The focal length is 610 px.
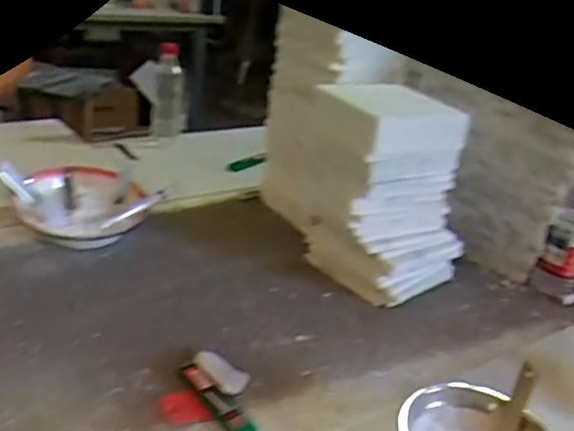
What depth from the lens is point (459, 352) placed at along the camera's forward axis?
794mm

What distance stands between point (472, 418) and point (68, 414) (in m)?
0.404

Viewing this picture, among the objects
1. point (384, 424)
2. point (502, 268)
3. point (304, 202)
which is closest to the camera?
point (384, 424)

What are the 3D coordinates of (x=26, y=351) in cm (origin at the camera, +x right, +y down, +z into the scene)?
(-29.0, 15.1, 67.8)

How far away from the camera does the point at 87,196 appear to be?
93.8cm

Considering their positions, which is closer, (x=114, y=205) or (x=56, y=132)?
(x=114, y=205)

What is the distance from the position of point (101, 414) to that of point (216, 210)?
0.450m

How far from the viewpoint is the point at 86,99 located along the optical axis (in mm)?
2645

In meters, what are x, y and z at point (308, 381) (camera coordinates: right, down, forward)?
(0.024, 0.189, 0.690)

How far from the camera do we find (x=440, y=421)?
0.593 m

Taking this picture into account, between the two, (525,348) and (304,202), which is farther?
(304,202)

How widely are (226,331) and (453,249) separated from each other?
0.384 meters

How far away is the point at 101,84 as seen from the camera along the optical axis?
2.571 metres

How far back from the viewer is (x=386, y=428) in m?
0.609

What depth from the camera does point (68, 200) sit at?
897 millimetres

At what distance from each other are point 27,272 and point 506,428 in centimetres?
61.9

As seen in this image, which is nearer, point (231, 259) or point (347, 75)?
point (231, 259)

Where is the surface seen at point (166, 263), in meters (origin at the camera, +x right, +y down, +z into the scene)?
(-0.179, 0.072, 0.904)

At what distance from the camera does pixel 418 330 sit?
823 millimetres

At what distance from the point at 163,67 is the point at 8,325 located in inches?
29.15

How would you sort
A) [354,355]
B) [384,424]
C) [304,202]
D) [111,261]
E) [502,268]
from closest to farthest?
1. [384,424]
2. [354,355]
3. [111,261]
4. [304,202]
5. [502,268]

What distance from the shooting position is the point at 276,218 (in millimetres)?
1118

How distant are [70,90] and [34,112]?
11.44 inches
